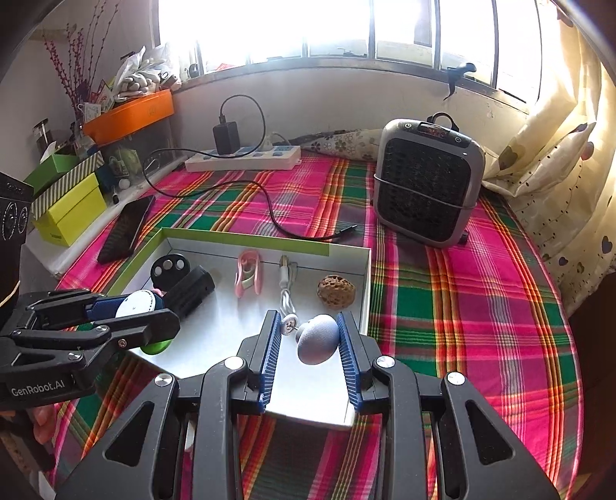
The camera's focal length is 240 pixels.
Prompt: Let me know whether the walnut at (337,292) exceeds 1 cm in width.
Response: yes

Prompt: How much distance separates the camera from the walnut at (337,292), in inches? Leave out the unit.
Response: 7.2

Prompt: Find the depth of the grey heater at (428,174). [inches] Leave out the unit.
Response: 8.0

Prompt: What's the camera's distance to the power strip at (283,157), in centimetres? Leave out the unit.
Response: 40.5

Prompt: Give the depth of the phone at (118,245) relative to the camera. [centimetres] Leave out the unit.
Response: 27.4

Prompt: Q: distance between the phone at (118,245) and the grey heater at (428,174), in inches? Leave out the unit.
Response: 16.3

